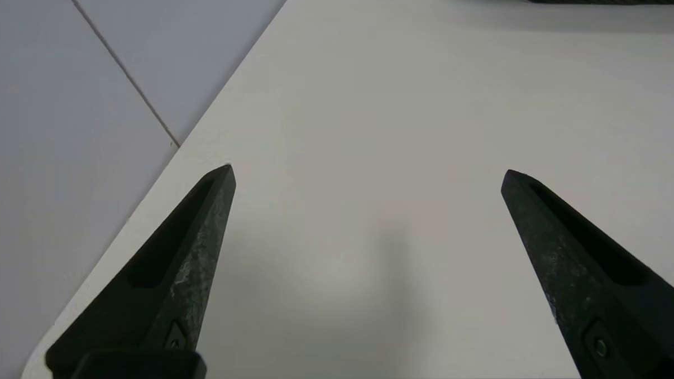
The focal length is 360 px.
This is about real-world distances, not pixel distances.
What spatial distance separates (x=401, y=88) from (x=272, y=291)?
0.199 meters

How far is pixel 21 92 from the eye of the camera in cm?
19.2

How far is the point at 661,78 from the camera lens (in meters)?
0.271

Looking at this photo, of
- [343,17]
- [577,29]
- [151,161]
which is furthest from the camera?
[343,17]

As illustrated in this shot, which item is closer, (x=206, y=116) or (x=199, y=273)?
(x=199, y=273)

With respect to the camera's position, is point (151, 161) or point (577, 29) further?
point (577, 29)

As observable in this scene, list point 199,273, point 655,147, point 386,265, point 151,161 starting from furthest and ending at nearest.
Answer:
point 151,161
point 655,147
point 386,265
point 199,273

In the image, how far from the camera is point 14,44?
7.33 inches

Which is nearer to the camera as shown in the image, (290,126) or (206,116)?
(290,126)

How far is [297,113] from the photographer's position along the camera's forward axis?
0.311m

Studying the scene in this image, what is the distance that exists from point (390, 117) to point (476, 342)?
176 millimetres

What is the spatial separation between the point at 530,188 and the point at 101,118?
0.255 meters

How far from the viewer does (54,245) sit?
0.724 feet

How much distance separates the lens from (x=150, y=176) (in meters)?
0.285

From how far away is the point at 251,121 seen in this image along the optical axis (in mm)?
313

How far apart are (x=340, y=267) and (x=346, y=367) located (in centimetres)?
5.6

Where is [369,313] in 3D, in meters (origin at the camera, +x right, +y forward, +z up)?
(0.018, 0.200, -0.069)

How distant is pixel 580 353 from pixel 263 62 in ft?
1.162

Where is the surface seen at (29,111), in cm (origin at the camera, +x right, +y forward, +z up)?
(-16.9, 19.7, 4.3)

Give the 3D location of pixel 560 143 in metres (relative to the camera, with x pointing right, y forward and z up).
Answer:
(0.157, 0.249, 0.032)

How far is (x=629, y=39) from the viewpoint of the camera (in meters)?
0.304

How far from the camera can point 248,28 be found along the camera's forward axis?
0.388 metres

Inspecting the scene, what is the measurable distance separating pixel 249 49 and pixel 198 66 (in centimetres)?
9.0
